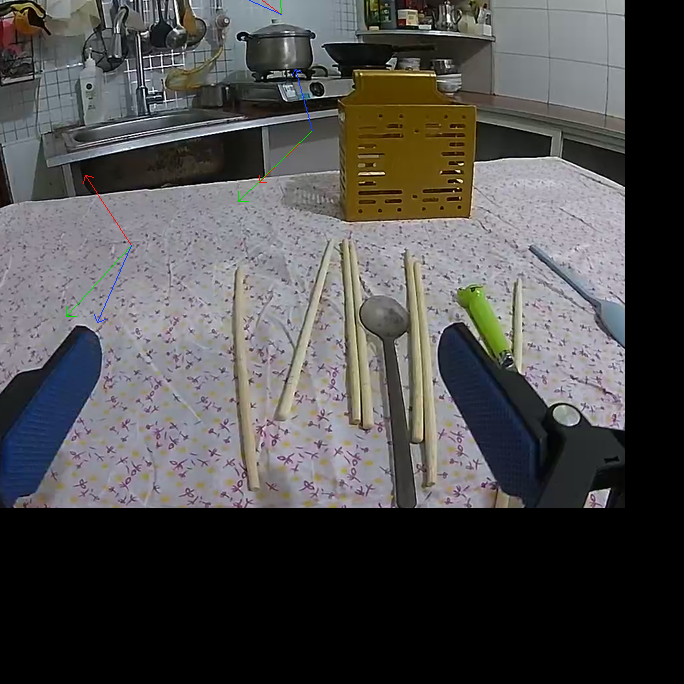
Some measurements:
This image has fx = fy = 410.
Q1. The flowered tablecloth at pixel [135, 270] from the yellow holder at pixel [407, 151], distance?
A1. 12.0 in

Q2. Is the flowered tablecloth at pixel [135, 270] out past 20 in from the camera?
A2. nope

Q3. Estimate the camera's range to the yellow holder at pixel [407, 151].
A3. 16.9 in

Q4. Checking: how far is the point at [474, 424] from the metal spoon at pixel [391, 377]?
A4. 5.9 in

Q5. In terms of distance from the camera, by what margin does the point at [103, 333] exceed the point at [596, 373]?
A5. 2.1 in

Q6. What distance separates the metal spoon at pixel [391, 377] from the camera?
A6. 9.3 in

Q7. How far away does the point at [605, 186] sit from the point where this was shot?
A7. 21.4 in

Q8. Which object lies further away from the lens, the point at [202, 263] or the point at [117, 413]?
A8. the point at [202, 263]

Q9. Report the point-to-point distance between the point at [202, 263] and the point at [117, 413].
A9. 7.4 in

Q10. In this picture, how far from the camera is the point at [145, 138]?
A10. 36.9 in

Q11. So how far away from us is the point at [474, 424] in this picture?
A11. 3.6 in

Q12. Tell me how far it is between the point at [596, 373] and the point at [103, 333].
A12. 13.7 in

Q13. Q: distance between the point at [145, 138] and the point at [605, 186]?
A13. 39.5 in

